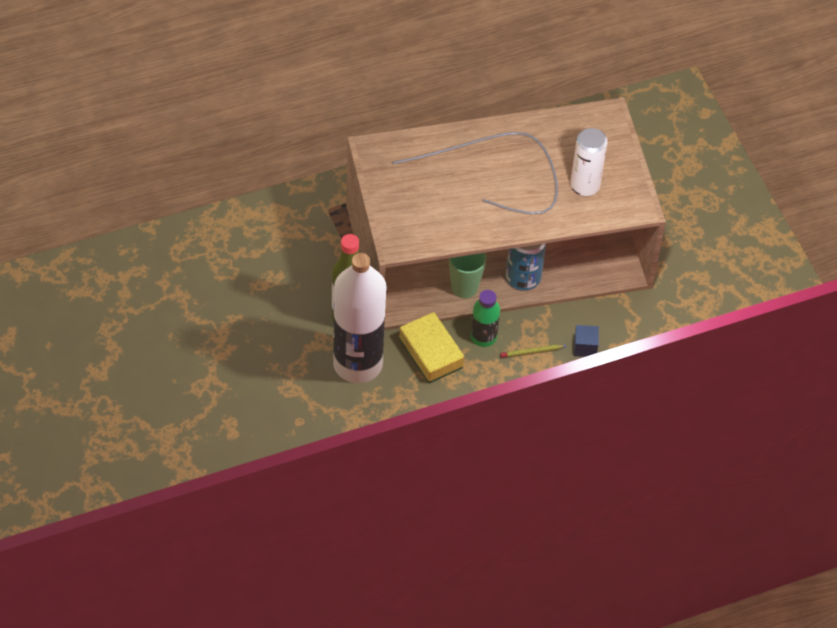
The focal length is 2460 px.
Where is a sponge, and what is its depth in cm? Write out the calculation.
Position in the image: (431, 347)
Edge pixels: (413, 320), (449, 374)
Apparent size = sqrt((449 - 413)**2 + (374 - 320)**2) = 65 px
Actual size ~ 11.6 cm
Depth = focal length * actual size / apparent size = 2460 * 11.6 / 65 = 439.0 cm
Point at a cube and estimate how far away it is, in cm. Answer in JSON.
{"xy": [586, 340], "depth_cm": 436.1}
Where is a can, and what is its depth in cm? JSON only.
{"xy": [588, 162], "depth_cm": 425.2}
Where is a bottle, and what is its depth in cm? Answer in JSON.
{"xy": [485, 320], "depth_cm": 432.4}
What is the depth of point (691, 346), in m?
3.904
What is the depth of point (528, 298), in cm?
444.5
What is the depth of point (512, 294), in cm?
444.8
